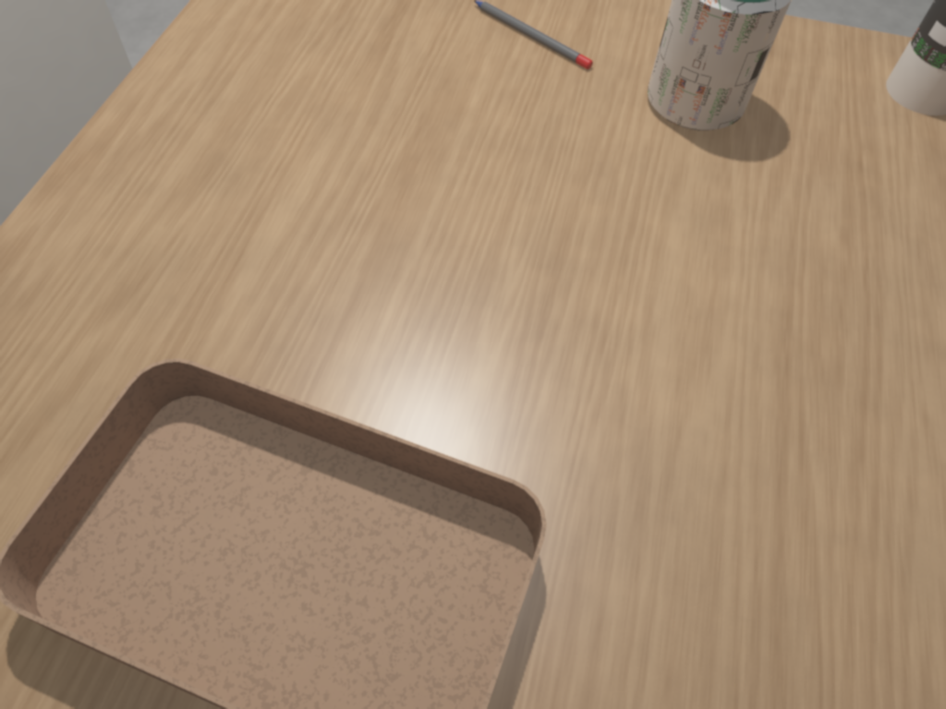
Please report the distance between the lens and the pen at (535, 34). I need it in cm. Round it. 64
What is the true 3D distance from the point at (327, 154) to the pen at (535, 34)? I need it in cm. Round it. 22
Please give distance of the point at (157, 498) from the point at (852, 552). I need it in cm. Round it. 38
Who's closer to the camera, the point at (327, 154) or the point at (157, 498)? point at (157, 498)
